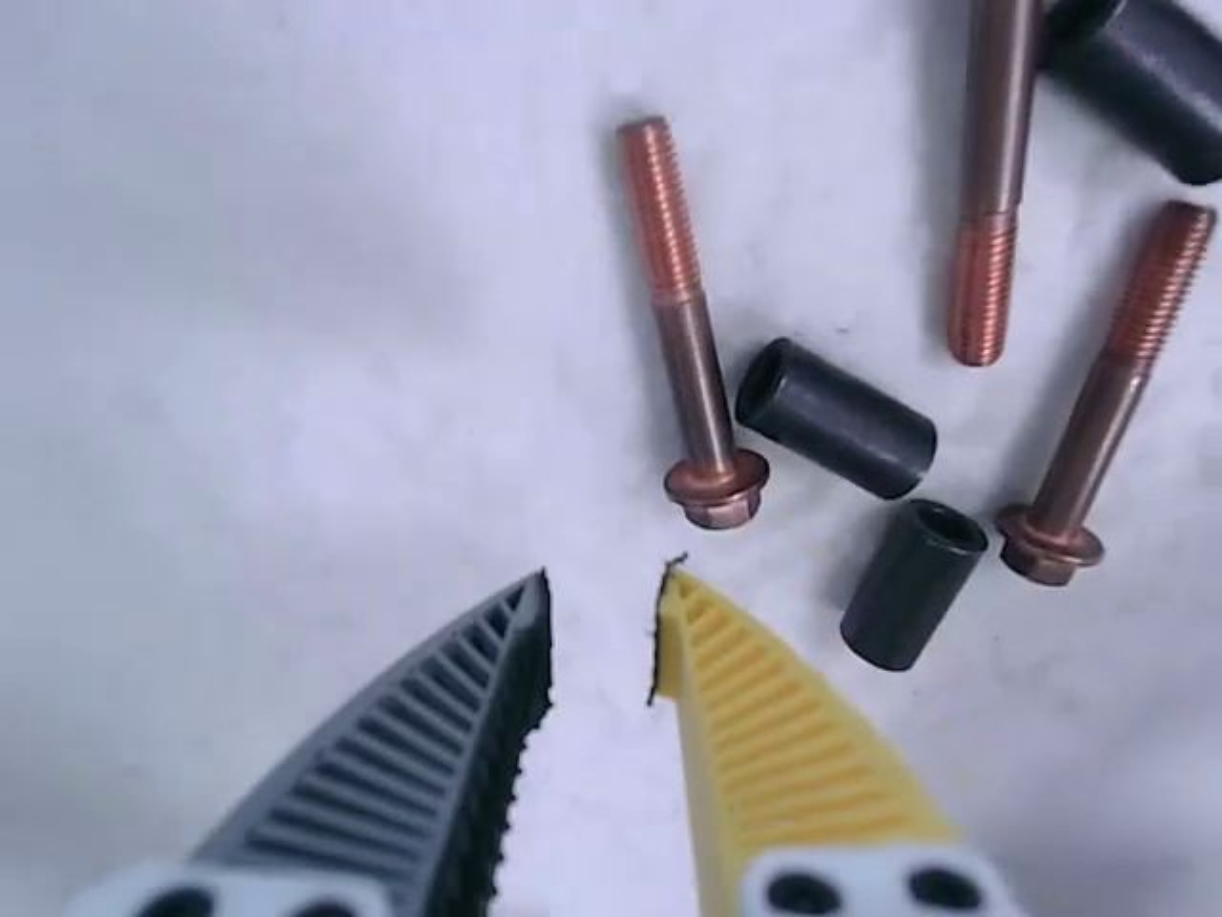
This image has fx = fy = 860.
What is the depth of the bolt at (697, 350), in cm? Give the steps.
Real size ≈ 7.3 cm
Endpoints: (665, 121), (723, 527)
Size in pixels = √((723 - 665)² + (527 - 121)²) = 410 px
Depth = focal length × real size / size in pixels = 860 × 7.3 / 410 = 15.3 cm
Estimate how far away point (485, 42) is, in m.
0.139
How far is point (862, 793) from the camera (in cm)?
8.6
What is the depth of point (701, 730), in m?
0.096
